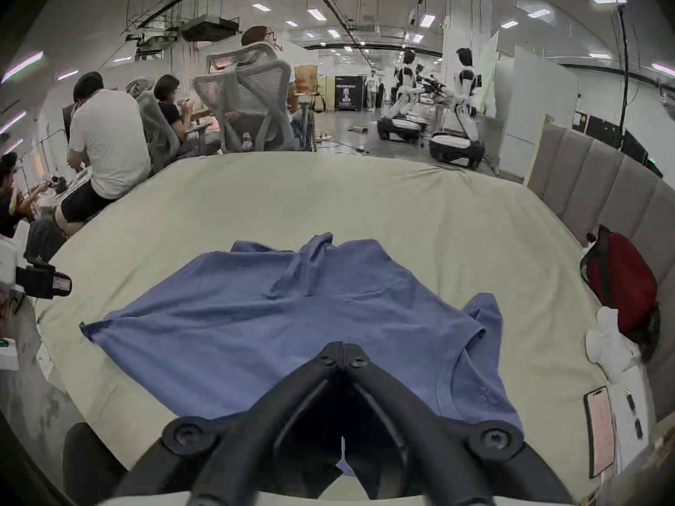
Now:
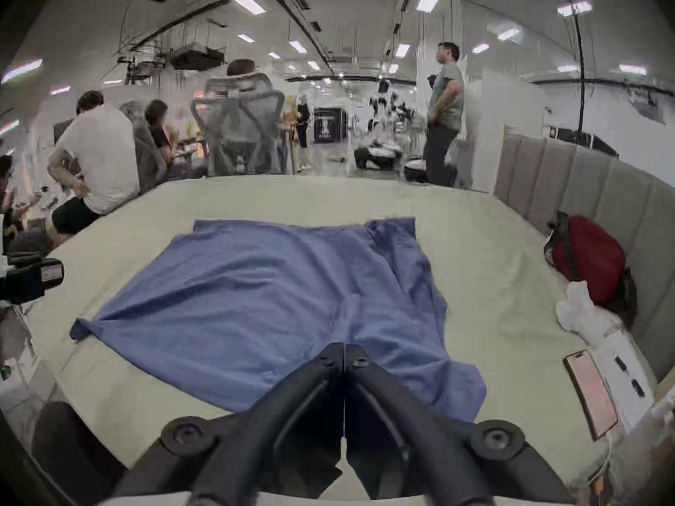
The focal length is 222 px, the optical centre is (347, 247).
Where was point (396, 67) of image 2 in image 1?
[421, 37]
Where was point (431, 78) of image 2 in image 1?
[458, 52]
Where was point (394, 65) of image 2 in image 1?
[419, 35]
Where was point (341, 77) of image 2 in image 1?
[362, 45]
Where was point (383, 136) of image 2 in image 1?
[407, 107]
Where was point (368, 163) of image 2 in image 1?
[391, 135]
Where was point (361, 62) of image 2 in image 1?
[384, 31]
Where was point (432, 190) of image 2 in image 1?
[464, 179]
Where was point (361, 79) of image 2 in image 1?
[383, 48]
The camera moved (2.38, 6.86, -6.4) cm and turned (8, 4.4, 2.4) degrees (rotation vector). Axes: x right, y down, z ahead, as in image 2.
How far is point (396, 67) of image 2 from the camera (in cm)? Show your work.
Match in image 1: (421, 37)
Lens distortion: too large to triangulate
Depth by eye ≈ 567.8 cm
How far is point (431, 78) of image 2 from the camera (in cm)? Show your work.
Match in image 1: (458, 52)
Lens distortion: too large to triangulate
Depth by eye ≈ 216.8 cm
